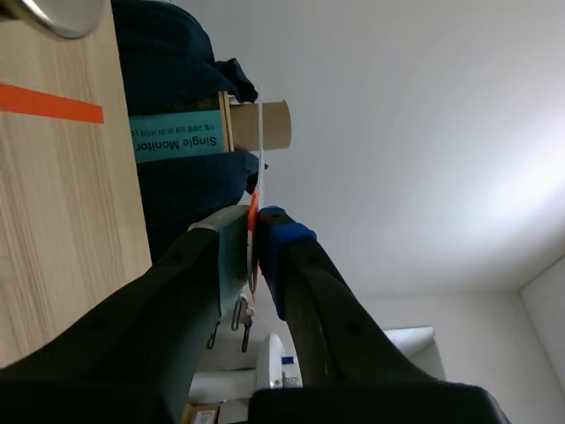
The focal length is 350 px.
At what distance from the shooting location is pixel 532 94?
1028mm

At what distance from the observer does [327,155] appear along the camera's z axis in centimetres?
121.6

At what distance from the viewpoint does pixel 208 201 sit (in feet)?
1.719

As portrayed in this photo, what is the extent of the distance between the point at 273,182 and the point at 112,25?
0.940m

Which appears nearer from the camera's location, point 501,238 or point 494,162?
point 494,162

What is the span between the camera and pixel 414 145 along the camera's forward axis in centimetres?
118.7

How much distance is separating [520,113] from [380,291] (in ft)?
4.704

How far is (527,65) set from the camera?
0.951 m

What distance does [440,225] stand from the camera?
1617 millimetres

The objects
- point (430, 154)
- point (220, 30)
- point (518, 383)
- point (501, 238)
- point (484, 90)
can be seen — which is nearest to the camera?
point (220, 30)

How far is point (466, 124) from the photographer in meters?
1.115

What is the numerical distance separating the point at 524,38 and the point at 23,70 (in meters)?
1.087

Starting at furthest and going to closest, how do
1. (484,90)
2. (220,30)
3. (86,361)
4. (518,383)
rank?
(518,383)
(484,90)
(220,30)
(86,361)

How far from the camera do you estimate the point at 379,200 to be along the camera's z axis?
1.440m

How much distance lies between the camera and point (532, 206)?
150.0 centimetres

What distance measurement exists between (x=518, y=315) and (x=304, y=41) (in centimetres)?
230.7

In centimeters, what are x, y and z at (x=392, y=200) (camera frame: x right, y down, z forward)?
(43.7, -4.2, 144.2)

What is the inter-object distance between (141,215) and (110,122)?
12.2 cm

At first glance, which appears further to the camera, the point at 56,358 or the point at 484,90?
the point at 484,90

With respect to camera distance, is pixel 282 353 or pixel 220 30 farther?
pixel 282 353

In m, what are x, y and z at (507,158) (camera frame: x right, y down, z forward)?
(0.805, -0.189, 1.253)

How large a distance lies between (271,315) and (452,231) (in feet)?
4.333

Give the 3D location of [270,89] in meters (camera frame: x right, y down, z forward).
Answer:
(-0.050, -0.345, 0.989)
